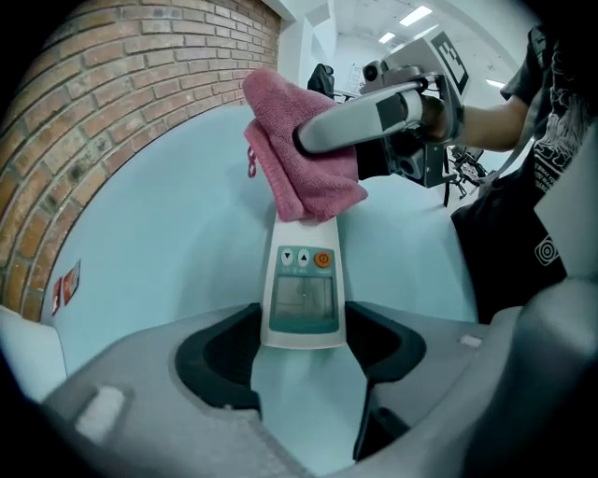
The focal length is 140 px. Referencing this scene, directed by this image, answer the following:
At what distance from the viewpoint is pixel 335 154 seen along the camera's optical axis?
0.362ft

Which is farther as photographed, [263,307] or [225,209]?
[225,209]

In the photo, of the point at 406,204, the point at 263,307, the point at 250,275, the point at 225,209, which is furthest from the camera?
the point at 406,204

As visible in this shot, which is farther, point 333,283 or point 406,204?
point 406,204

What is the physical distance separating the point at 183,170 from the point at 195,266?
0.18 meters

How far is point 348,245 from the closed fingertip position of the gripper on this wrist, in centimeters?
6.0

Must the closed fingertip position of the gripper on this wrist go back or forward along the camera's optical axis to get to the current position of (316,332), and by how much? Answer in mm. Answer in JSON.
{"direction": "back", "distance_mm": 34}

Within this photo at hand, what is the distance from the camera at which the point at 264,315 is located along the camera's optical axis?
68mm

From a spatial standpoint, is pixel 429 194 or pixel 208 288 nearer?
pixel 208 288

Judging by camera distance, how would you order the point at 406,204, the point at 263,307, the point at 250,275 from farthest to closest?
the point at 406,204 > the point at 250,275 > the point at 263,307

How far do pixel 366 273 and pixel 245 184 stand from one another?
0.17 metres

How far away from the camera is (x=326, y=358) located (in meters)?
0.08

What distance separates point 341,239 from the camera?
13.3cm

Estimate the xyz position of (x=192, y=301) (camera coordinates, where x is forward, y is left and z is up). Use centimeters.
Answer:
(8.9, 8.7, -5.3)

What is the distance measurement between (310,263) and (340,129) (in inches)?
4.23

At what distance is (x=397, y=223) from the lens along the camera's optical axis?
0.15m

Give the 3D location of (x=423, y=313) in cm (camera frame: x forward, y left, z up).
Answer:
(9.9, -11.4, -7.5)

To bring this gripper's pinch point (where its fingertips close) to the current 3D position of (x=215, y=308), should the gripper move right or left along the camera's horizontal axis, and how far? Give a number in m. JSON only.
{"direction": "left", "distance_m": 0.074}

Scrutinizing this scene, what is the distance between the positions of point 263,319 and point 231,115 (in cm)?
56.1

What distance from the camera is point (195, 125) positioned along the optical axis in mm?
306

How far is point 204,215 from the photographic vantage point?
5.24 inches

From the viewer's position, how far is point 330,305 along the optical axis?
0.282 ft

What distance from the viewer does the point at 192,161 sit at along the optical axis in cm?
18.9

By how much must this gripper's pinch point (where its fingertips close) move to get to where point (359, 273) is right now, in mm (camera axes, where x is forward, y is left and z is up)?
(7, -42, 20)

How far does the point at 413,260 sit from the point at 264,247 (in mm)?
153

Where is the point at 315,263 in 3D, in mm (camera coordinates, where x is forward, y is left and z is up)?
(101, -9, -21)

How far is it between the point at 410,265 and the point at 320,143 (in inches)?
5.77
